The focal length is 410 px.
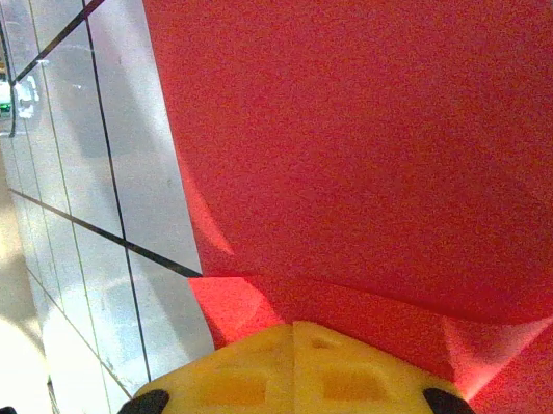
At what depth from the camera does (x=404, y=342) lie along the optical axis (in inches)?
2.90

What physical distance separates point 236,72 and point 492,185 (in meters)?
0.063

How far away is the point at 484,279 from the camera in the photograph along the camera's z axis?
0.197 feet

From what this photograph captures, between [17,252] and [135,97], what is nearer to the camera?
[135,97]

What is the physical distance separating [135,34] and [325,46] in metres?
0.088

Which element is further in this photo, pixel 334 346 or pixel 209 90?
pixel 209 90

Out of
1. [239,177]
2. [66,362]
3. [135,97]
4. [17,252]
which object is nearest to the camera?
[239,177]

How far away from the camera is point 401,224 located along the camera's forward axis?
69 millimetres

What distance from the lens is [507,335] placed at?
0.194 feet

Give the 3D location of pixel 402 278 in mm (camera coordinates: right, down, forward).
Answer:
(22, 12, 72)

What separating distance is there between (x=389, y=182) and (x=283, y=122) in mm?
29

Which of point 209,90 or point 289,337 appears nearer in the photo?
point 289,337

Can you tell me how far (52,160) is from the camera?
276 millimetres

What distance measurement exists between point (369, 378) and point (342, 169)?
0.122 ft

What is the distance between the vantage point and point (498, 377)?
0.062 m

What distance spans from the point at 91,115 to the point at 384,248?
0.165 meters

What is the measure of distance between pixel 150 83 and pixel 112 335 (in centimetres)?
17.0

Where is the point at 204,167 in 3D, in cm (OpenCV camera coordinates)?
(-2.0, -1.1, 11.7)

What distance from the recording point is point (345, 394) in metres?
0.072

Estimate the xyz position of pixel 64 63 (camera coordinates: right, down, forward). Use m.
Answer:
(-0.108, -0.073, 0.207)

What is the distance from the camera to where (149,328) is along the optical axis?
0.188 metres

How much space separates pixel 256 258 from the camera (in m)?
0.105

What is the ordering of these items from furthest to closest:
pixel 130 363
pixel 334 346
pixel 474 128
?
pixel 130 363, pixel 334 346, pixel 474 128
